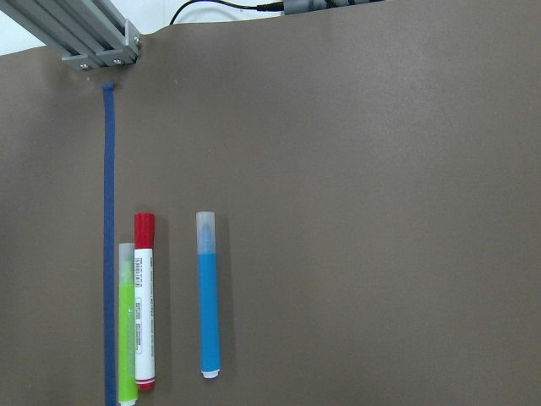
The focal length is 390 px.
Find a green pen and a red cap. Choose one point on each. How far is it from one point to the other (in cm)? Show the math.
Green pen: at (127, 289), depth ≈ 33.1 cm
Red cap: at (144, 219), depth ≈ 33.7 cm
Gap across the image ≈ 6.1 cm
Depth gap = 33.7 − 33.1 = 0.6 cm
Distance = √(gap across the image² + depth gap²) = √(6.1² + 0.6²) = 6.1 cm
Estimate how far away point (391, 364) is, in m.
0.302
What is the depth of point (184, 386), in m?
0.324
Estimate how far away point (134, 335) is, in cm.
32.5
